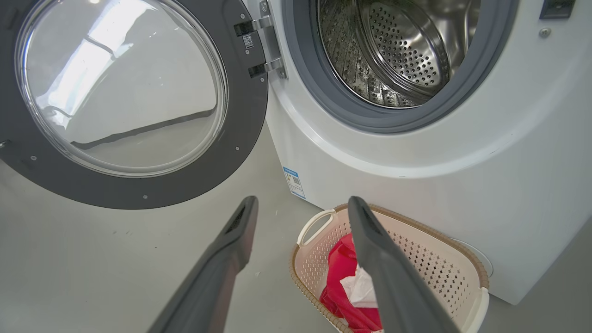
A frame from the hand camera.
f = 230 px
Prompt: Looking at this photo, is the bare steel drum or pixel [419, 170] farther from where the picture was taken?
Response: The bare steel drum

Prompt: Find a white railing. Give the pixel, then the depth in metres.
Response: I don't see any white railing in this image.

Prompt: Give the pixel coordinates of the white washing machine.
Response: [439, 148]

